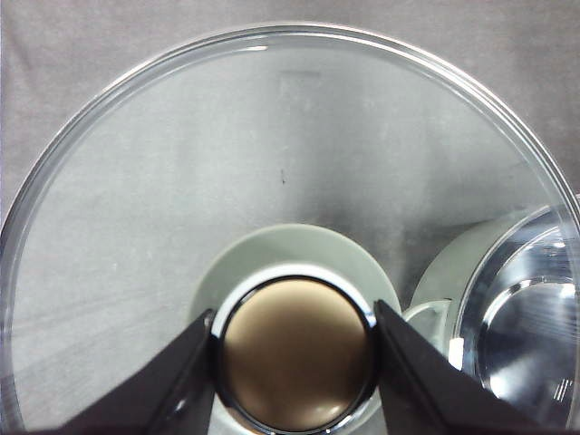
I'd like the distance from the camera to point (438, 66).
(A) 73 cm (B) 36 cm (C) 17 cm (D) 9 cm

(C) 17 cm

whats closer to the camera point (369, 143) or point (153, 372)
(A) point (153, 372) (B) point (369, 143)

(A) point (153, 372)

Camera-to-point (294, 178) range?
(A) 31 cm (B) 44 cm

(B) 44 cm

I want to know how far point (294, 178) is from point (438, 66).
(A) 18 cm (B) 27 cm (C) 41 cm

(B) 27 cm

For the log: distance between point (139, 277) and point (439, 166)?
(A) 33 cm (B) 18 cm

(A) 33 cm

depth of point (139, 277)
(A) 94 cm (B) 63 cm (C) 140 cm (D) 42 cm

(D) 42 cm

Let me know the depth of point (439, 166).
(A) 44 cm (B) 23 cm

(A) 44 cm

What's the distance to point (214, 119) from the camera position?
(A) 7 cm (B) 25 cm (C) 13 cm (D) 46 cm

(D) 46 cm

